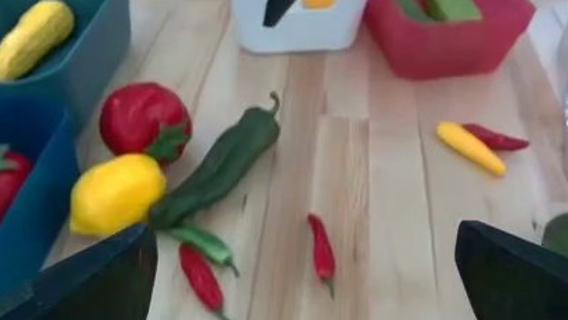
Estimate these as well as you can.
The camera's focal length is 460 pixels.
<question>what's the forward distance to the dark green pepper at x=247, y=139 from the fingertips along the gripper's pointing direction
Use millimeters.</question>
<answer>238 millimeters</answer>
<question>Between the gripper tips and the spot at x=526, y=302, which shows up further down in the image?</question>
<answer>The spot at x=526, y=302</answer>
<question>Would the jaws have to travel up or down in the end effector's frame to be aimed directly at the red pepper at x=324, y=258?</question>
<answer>Down</answer>
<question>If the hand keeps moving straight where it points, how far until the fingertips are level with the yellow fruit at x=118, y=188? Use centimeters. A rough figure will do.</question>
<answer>18 centimeters</answer>
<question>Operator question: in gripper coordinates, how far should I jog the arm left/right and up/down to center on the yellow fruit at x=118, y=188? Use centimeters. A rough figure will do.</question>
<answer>Left: 11 centimeters, then down: 6 centimeters</answer>
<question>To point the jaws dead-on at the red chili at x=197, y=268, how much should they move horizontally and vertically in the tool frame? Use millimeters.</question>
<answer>Left: 55 millimeters, then down: 109 millimeters</answer>
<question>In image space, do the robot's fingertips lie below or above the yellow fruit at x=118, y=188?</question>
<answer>Below</answer>
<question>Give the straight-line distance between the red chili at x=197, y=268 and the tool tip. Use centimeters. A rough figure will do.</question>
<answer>20 centimeters</answer>
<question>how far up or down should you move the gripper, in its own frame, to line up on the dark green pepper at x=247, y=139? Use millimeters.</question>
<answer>Down: 44 millimeters</answer>
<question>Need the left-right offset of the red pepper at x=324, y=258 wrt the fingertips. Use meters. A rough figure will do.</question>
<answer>Right: 0.03 meters</answer>
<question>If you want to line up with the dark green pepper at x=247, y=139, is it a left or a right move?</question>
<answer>Left</answer>
